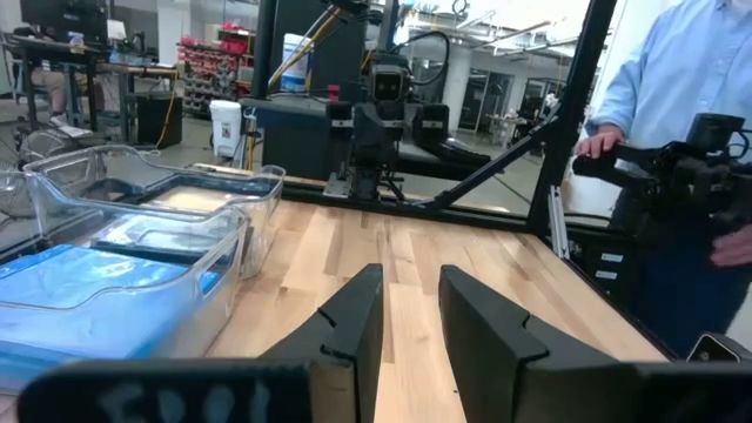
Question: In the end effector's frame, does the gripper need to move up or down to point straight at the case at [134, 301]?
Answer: down

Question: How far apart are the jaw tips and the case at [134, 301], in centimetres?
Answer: 24.2

